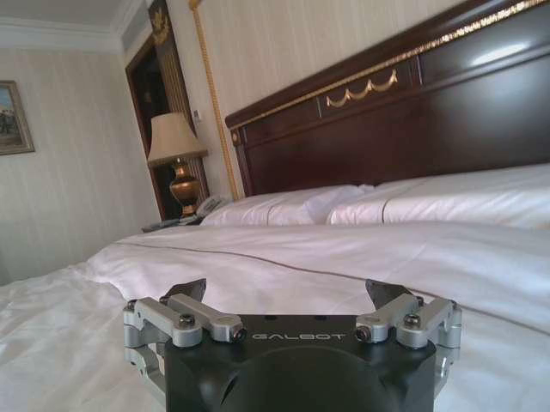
1. depth of pixel <308, 89>
roughly 1.53 m
2. Which lies at the greater depth: pixel <432, 124> or pixel <207, 162>?
pixel <207, 162>
3. Depth estimate for pixel <290, 112>, please.
roughly 1.66 m
4. is pixel <230, 168> more distant from the lens than pixel <21, 96>
(yes/no)
no
5. Distance of pixel <308, 89> relative to pixel <21, 96>?
roughly 2.66 m
6. camera to pixel <510, 363> distance pls
roughly 0.23 m
7. Judging from the image, how far is pixel <230, 168> from pixel <432, 124>?
roughly 1.38 m
